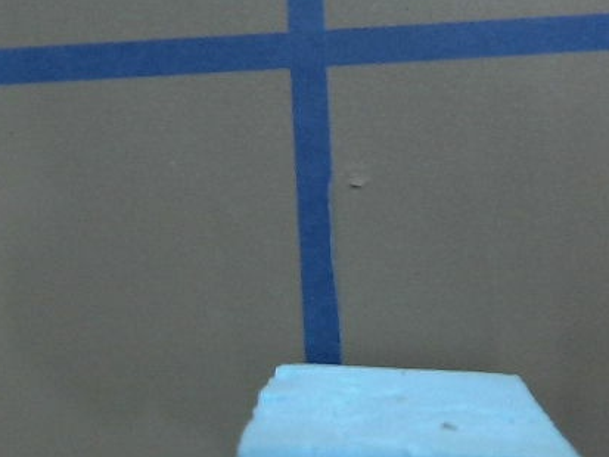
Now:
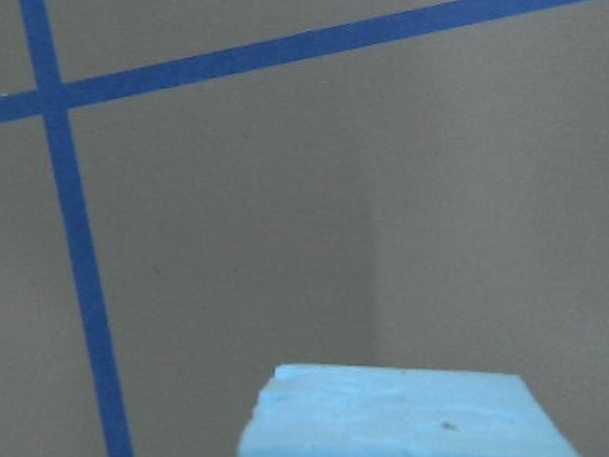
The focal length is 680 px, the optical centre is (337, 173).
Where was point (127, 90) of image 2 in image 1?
out of view
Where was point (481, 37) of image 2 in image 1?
out of view
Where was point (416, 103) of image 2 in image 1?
out of view
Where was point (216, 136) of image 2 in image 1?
out of view
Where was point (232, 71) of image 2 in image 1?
out of view
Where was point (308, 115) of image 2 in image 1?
out of view
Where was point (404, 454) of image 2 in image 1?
moved
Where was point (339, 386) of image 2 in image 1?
moved
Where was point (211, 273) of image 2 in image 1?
out of view
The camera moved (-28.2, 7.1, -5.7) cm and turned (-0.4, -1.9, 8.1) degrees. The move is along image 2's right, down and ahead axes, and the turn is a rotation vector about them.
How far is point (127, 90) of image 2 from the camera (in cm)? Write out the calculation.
In image 1: out of view, so can't triangulate
Estimated depth ≈ 26.5 cm
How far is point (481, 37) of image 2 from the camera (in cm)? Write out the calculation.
In image 1: out of view, so can't triangulate
Estimated depth ≈ 25.8 cm
